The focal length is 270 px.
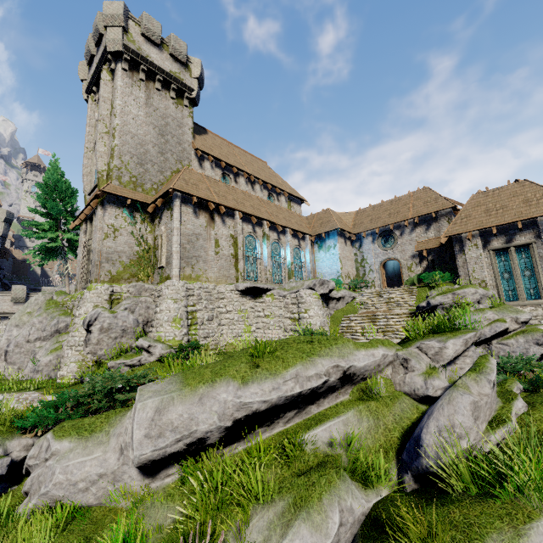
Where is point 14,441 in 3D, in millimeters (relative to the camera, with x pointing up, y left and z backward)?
(-4308, 6499, -6875)

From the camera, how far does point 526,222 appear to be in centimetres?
1692

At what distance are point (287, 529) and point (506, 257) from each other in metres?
20.4

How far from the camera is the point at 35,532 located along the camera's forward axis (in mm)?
5098

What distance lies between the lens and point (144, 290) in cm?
1716

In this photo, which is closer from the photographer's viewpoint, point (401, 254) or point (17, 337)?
point (17, 337)

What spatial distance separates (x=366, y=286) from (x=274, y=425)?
20364mm

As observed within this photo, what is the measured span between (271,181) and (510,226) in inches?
815

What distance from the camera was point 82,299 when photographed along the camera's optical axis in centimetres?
1527

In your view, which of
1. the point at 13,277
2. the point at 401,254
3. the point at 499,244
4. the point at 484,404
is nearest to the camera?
the point at 484,404

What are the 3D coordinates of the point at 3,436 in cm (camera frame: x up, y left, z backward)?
(-413, 671, -680)

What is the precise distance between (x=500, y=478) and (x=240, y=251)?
57.8 ft

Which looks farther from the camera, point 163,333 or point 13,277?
point 13,277

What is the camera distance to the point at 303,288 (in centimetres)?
1780

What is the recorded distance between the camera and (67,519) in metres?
5.71

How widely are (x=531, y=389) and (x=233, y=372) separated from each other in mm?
7676

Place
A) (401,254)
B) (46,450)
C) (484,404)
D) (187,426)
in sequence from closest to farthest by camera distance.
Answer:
1. (484,404)
2. (187,426)
3. (46,450)
4. (401,254)

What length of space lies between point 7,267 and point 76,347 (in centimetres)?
7301

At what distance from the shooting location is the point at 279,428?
22.1ft

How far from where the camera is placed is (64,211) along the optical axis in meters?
23.8

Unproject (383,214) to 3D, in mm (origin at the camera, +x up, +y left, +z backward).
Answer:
(5633, -10973, -26703)

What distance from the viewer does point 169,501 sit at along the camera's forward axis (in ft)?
18.4

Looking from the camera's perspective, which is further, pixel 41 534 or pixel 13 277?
pixel 13 277
